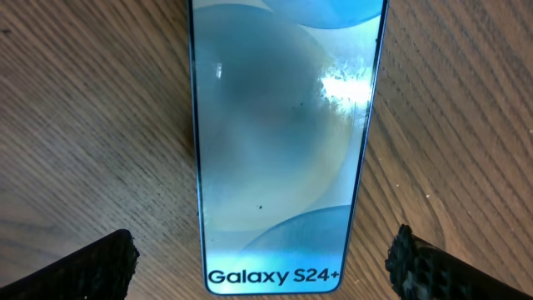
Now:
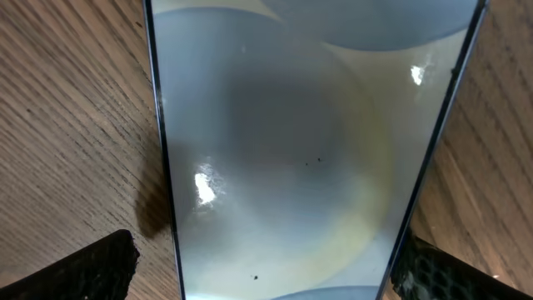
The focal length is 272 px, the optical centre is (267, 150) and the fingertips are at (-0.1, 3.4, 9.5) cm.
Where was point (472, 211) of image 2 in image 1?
[403, 143]
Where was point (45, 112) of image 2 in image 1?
[98, 85]
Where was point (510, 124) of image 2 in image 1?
[415, 78]
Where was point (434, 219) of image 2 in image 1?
[379, 151]
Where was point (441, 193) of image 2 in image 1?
[381, 131]
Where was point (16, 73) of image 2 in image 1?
[79, 55]
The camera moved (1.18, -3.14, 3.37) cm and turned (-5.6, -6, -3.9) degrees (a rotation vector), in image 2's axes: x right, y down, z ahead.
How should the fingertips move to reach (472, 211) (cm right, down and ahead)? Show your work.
Same point in image 1: (403, 143)
Lens distortion: small
Without the rotation = (403, 143) rotated by (5.6, 6, 3.9) degrees = (443, 126)
Disparity in y = 126 − 211 = -85 px
Pixels from centre = 126 − 150 = -24 px
Depth = (focal length × move down − pixels from centre × move ahead) ÷ disparity = (272 × (-3.14) − (-24) × 3.37) ÷ (-85) = (-854.08 − (-80.88)) ÷ (-85) = -773.2 ÷ (-85) = 9.1 cm
Right of the camera ≈ 7.0 cm
Down from the camera ≈ 2.1 cm
From the fingertips = (right, down, depth) − fingertips = (7.0, 2.1, 9.1) − (-0.1, 3.4, 9.5) = (7.1, -1.3, -0.4) cm
Between the fingers? no
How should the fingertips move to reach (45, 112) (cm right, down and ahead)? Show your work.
Same point in image 1: (98, 85)
Lens distortion: small
Without the rotation = (98, 85) rotated by (5.6, 6, 3.9) degrees = (136, 50)
Disparity in x = 136 − 45 = 91 px
Pixels from centre = 136 − 267 = -131 px
Depth = (focal length × move right − pixels from centre × move ahead) ÷ disparity = (272 × 1.18 − (-131) × 3.37) ÷ 91 = (320.96 − (-441.47)) ÷ 91 = 762.43 ÷ 91 = 8.4 cm
Right of the camera = (x − centre x) × depth ÷ focal length = (45 − 267) × 8.4 ÷ 272 = -6.9 cm
Down from the camera = (y − centre y) × depth ÷ focal length = (112 − 150) × 8.4 ÷ 272 = -1.2 cm
From the fingertips = (right, down, depth) − fingertips = (-6.9, -1.2, 8.4) − (-0.1, 3.4, 9.5) = (-6.8, -4.6, -1.1) cm
Between the fingers? no
